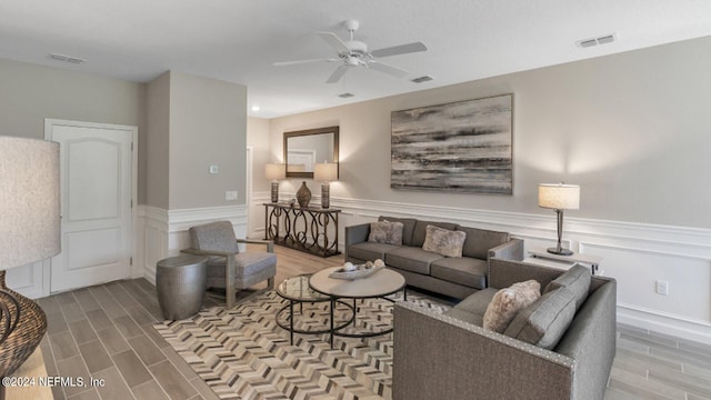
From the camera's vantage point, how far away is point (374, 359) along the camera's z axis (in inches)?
106

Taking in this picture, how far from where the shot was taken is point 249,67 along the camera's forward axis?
3889 millimetres

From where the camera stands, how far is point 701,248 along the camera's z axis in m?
3.02

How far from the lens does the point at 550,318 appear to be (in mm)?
1646

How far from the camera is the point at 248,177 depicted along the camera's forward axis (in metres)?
7.30

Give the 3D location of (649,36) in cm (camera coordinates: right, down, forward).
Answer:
(254, -141, 297)

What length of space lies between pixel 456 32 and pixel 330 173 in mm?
3514

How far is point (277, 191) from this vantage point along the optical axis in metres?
7.05

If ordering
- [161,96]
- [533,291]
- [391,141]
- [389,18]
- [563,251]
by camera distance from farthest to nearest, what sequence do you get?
[391,141]
[161,96]
[563,251]
[389,18]
[533,291]

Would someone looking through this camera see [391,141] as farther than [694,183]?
Yes

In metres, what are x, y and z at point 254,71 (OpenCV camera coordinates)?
(-1.19, -1.51, 4.06)

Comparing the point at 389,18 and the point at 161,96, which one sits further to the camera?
the point at 161,96

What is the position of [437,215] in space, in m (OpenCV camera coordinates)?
(1.15, 0.21, 4.84)

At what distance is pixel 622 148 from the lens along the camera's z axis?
3404 millimetres

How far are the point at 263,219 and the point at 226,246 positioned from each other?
3506 mm

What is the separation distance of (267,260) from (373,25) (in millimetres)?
2737

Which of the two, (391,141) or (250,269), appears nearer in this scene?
(250,269)

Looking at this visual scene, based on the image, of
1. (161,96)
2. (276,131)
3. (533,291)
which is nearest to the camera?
(533,291)

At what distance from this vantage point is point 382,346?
291 cm

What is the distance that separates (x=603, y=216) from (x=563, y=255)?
24.3 inches

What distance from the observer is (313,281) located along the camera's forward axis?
121 inches

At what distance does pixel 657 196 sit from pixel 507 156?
1.45m

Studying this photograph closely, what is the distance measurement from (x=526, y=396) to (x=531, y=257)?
243cm
